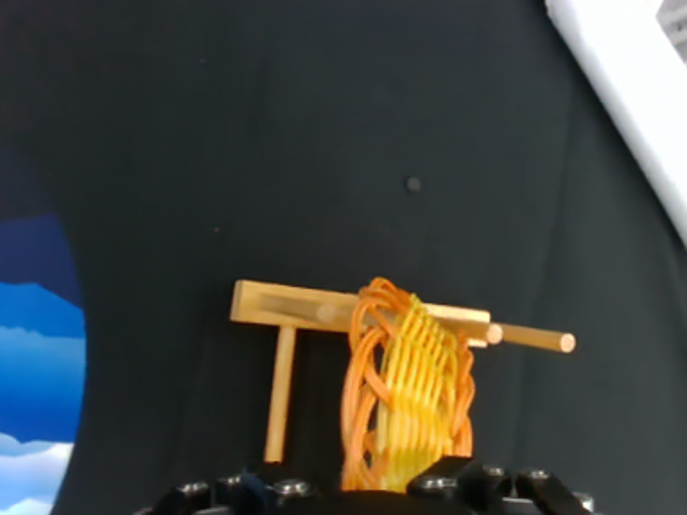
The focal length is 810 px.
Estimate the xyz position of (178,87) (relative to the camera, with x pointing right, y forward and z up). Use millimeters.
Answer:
(-87, 430, 90)

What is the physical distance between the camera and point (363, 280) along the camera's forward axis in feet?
1.542

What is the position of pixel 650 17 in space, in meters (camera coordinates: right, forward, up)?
(0.200, 0.526, 0.157)

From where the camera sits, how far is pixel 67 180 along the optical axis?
0.407 meters

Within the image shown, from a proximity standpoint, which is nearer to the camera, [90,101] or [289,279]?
[90,101]

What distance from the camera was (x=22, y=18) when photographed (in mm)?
401

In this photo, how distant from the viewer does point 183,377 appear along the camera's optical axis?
0.428 meters

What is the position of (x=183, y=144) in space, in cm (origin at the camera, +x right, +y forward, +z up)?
(-8.4, 43.1, 6.0)

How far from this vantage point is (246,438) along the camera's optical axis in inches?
17.34

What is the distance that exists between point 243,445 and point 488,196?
0.213 metres

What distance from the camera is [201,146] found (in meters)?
0.435

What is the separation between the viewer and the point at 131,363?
417 mm

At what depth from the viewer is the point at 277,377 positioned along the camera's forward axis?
43.9 cm

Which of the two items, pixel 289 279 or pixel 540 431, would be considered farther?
pixel 540 431

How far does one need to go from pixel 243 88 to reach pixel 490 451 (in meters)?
0.265

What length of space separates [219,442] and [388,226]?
0.509ft

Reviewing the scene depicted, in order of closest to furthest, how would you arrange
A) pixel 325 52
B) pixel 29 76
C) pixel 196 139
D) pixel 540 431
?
pixel 29 76 → pixel 196 139 → pixel 325 52 → pixel 540 431

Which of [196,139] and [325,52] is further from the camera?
[325,52]

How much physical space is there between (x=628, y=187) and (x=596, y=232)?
0.042 metres

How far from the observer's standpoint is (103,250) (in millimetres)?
413

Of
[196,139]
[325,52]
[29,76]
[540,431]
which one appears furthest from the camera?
[540,431]

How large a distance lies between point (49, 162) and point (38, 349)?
91 mm

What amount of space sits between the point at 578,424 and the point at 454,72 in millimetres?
242
